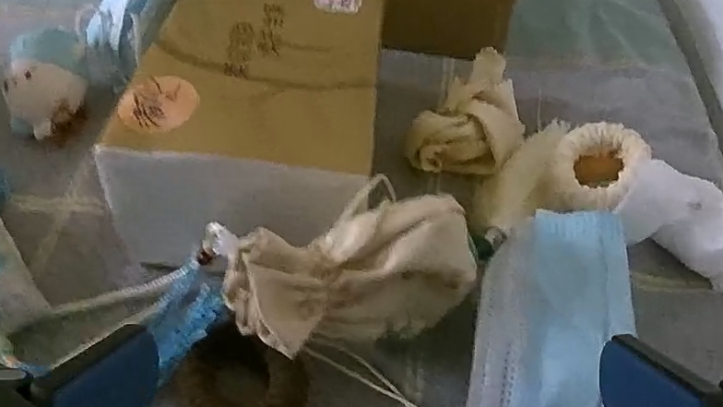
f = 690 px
**Question:** How wide must the gripper open to fit around the knotted beige cloth at pixel (474, 133) (centimeters)?
**Answer:** 5.5 cm

**Question:** Between the blue mask at pixel (555, 287) and the knotted beige cloth at pixel (474, 133), what's the distance (centimeters)?
**Answer:** 9.3 cm

